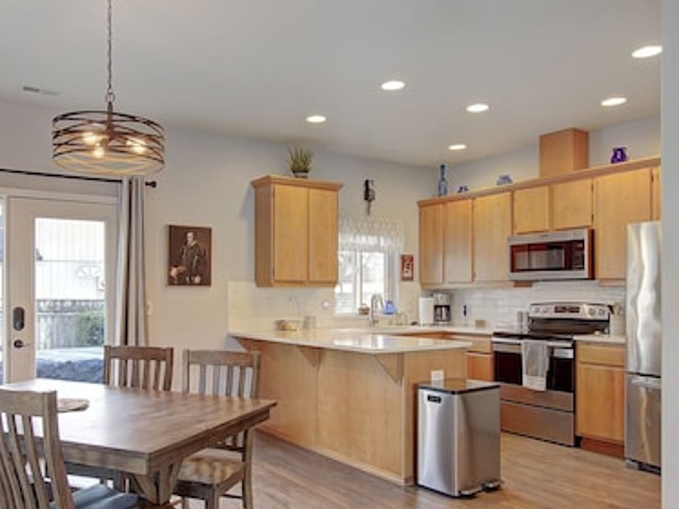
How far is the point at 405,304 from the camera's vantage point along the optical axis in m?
6.78

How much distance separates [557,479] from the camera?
13.7 feet

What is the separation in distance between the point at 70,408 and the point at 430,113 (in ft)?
11.8

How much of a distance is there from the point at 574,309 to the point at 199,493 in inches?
163

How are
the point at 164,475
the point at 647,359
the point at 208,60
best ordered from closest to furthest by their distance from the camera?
the point at 164,475 → the point at 208,60 → the point at 647,359

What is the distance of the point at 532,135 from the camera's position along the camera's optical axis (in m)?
5.85

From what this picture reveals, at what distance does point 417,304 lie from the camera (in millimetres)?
6854

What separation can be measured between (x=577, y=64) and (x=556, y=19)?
30.2 inches

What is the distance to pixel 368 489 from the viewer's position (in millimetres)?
3834

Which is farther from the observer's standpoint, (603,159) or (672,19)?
(603,159)

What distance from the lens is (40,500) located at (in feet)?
6.03

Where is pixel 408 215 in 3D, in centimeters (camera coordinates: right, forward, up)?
(74, 687, 42)

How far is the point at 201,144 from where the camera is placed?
530 cm

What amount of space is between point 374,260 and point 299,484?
3135mm

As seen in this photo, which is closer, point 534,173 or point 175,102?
point 175,102

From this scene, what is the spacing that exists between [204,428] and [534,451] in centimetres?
344

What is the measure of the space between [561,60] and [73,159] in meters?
2.98

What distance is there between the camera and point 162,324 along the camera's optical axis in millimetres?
4984

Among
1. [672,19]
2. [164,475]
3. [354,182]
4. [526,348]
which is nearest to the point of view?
[164,475]

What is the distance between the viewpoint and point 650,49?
12.7 ft

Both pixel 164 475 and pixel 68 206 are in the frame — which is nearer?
pixel 164 475

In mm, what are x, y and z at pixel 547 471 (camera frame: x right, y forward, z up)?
(1430, 4349, -1528)

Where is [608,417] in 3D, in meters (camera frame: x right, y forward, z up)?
(2.02, 4.80, -1.25)
